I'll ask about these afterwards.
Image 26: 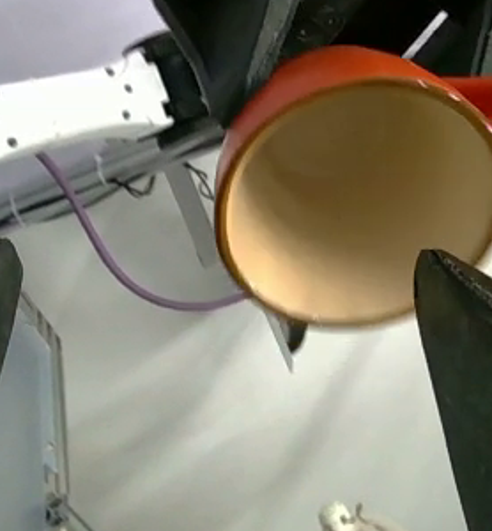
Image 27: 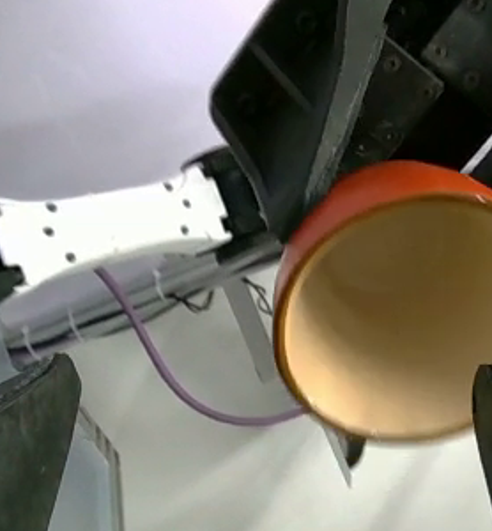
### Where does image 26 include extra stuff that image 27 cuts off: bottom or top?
Bottom

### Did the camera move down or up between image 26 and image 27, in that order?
Up

